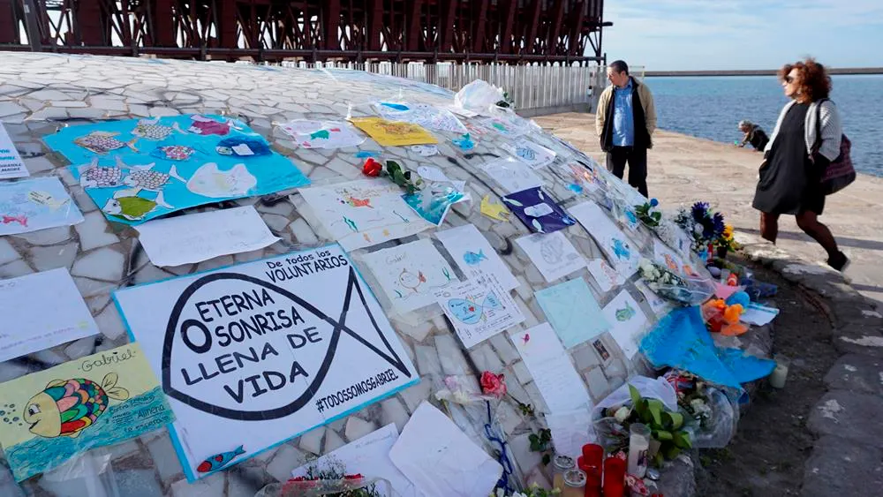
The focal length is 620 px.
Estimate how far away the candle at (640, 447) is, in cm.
286.3
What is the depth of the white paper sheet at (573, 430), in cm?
312.7
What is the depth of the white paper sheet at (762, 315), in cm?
467.2
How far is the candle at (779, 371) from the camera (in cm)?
407.4
